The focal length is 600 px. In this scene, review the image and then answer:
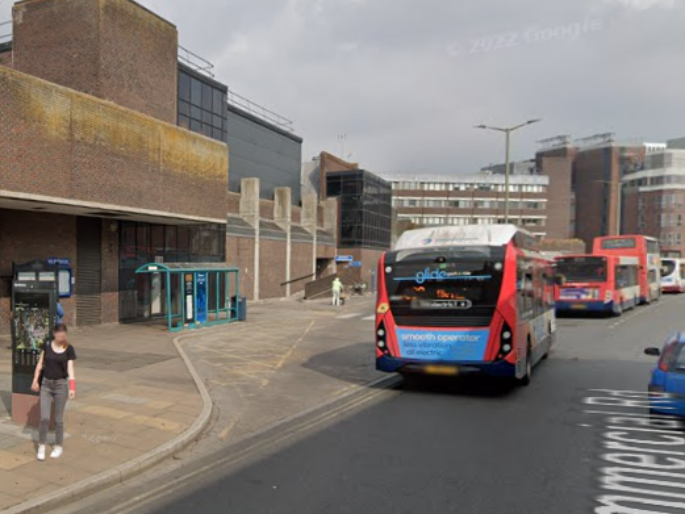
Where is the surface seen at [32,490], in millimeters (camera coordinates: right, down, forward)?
(-3031, 2274, 5831)

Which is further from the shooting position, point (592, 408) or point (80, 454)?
point (592, 408)

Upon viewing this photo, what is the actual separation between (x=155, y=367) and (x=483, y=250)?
7.27 metres

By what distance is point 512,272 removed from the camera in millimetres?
10328

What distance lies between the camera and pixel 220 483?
20.7 ft

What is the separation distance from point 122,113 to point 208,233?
8.84 metres

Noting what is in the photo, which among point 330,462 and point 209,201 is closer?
point 330,462

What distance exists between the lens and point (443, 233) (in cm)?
1132

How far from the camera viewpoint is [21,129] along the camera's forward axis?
14.0m

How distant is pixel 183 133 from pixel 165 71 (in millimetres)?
3408

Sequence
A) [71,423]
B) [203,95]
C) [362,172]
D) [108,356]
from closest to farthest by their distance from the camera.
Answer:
[71,423], [108,356], [203,95], [362,172]

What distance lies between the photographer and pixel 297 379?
12168mm

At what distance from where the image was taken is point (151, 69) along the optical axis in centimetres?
2165

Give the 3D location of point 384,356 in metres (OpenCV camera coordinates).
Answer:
(0.73, 1.77, 10.89)

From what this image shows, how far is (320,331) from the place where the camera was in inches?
802

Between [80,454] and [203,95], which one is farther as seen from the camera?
[203,95]

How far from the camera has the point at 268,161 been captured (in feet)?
125

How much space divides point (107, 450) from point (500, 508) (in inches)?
177

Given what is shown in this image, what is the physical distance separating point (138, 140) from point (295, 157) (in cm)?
2427

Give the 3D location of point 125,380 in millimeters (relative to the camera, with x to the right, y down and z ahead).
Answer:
(-4102, 2317, 11277)

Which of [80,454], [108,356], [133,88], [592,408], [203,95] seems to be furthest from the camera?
[203,95]

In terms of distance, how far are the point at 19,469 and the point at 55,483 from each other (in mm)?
640

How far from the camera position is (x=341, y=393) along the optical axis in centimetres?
1090
